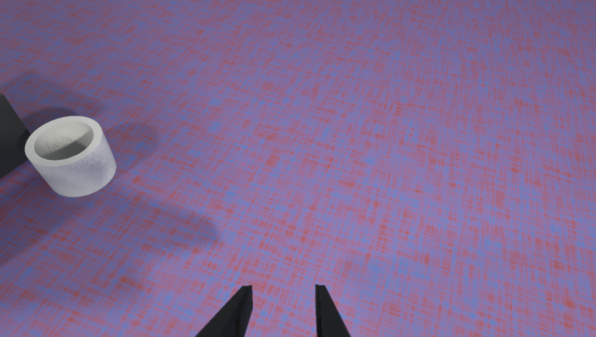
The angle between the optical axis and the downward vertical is 40°.
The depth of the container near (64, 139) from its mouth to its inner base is 2.6 cm.
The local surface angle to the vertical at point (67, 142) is 2°.
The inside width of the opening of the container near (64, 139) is 3.1 cm.
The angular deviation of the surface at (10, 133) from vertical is 0°.
